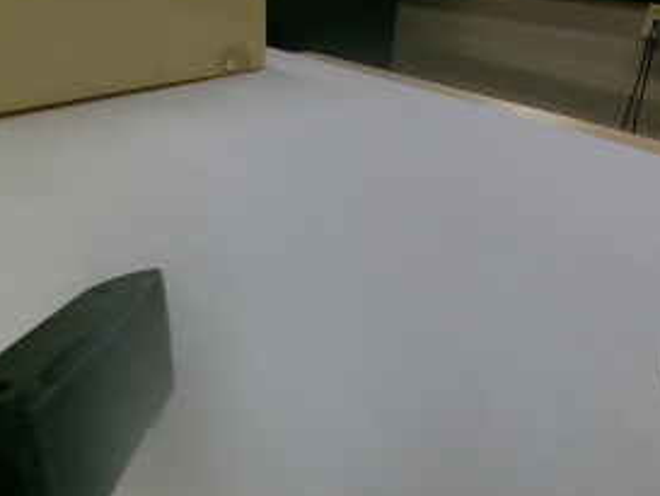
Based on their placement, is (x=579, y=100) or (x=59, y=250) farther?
(x=579, y=100)

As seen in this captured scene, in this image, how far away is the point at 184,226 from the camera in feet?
1.006

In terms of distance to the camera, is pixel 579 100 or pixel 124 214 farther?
pixel 579 100

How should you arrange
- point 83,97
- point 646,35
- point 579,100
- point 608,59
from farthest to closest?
point 579,100 > point 608,59 > point 646,35 > point 83,97

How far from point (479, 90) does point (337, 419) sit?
1.677 m

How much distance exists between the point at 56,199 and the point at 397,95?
0.323 meters

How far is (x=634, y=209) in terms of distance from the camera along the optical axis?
1.044 feet

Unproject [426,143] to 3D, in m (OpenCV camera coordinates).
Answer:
(0.077, -0.082, 0.413)

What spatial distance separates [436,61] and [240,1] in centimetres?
134.9

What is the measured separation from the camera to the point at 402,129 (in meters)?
0.441

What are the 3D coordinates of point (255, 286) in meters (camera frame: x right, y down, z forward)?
(-0.035, 0.019, 0.256)

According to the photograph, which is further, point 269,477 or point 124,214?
point 124,214

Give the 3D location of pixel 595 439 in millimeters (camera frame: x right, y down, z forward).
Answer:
(93, 67, 175)

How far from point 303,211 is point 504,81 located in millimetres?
1499

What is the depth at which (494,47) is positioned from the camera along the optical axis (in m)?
1.590

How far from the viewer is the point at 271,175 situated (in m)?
0.365

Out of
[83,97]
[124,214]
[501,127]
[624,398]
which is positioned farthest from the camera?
[83,97]

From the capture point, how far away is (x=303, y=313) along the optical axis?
9.38 inches

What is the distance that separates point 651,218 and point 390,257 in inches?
6.65

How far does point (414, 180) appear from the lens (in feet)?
1.166

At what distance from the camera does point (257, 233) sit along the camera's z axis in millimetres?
298

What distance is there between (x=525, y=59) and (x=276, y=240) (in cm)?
149.8

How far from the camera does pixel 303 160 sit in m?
0.386
